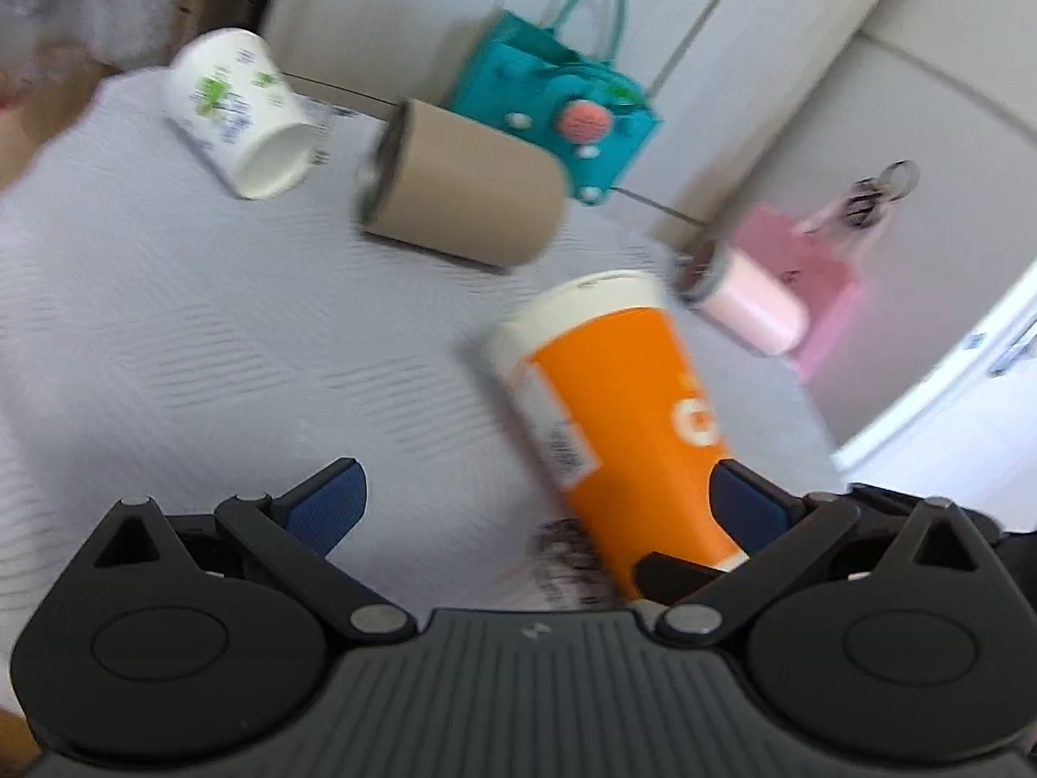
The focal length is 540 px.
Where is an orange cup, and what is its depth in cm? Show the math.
Location: (595, 370)
Edges: (561, 286), (670, 555)
Span in pixels = √((670 - 561)² + (555 - 286)²) = 290 px
True span ≈ 11.1 cm
Depth = focal length · true span / span in pixels = 540 · 11.1 / 290 = 20.7 cm
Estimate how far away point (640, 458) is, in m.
0.189
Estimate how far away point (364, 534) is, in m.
0.166
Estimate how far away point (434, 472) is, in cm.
19.9
